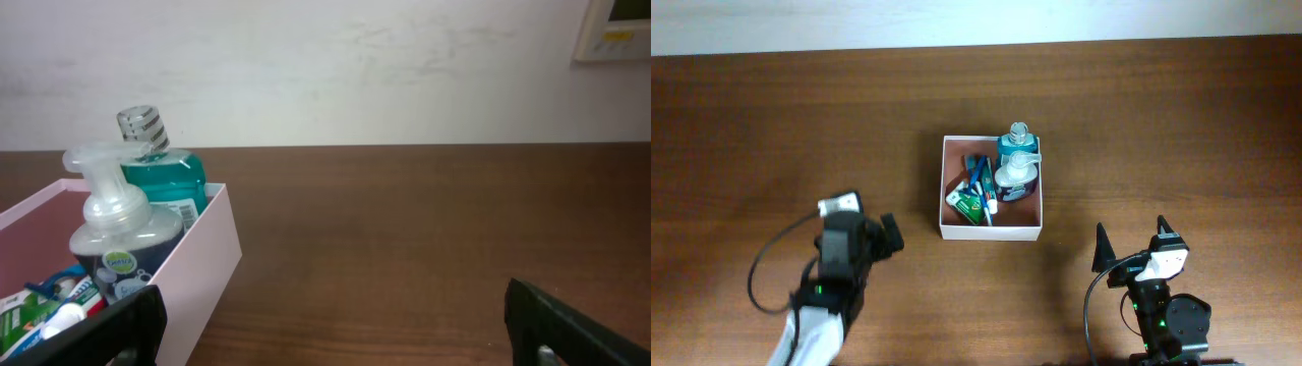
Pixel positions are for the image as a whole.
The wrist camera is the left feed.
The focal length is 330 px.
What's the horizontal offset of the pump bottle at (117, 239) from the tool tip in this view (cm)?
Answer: 15.4 cm to the left, roughly.
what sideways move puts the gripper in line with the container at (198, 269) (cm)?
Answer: Something like 10.5 cm to the left.
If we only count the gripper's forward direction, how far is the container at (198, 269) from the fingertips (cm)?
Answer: Close to 14.9 cm.
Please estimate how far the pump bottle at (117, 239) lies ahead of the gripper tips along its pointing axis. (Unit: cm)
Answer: Estimated 13.2 cm.
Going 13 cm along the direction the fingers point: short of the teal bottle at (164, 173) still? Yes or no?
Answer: yes
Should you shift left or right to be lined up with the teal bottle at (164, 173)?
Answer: Left, I think.
